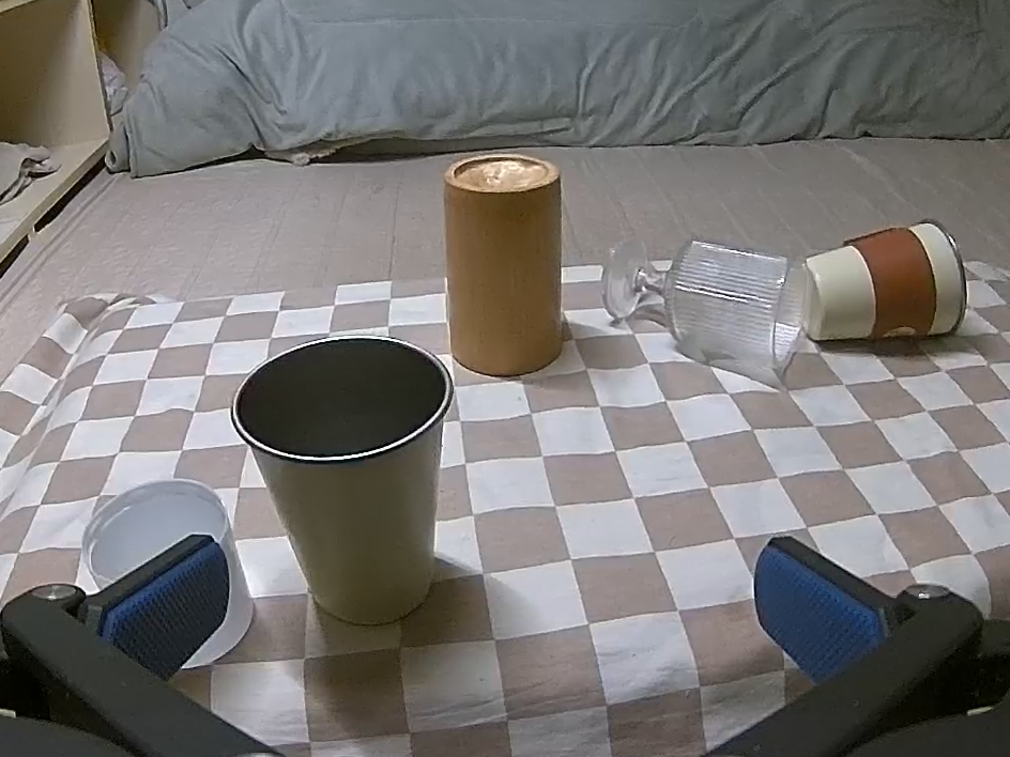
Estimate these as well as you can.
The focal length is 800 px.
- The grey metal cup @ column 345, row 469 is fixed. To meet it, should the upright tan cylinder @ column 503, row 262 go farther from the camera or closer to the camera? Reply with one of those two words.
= closer
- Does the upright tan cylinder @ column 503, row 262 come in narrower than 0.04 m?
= nope
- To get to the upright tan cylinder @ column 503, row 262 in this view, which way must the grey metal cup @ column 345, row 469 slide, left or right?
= right
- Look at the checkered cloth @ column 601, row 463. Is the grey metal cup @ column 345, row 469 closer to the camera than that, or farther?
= closer
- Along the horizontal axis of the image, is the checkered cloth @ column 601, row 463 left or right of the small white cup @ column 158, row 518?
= right
